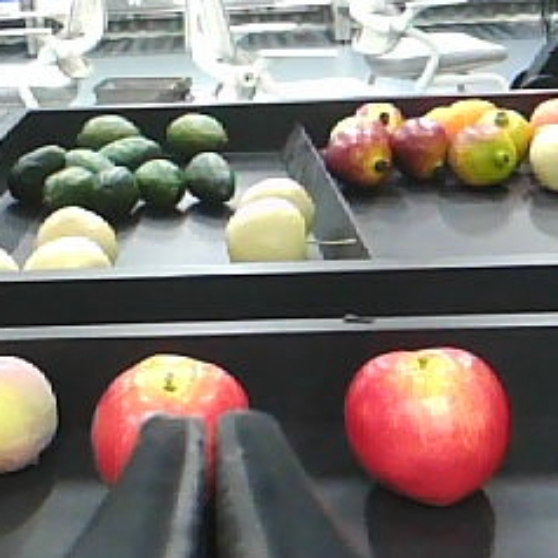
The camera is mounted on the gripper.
To pick up the apple seen at (427, 411), how wide is it across? Tell me briefly.
The physical width of the apple seen at (427, 411) comes out to 9.7 cm.
Please report the distance between the lens and the apple seen at (427, 411). Tell me briefly.
The apple seen at (427, 411) sits 67.3 cm from the camera.
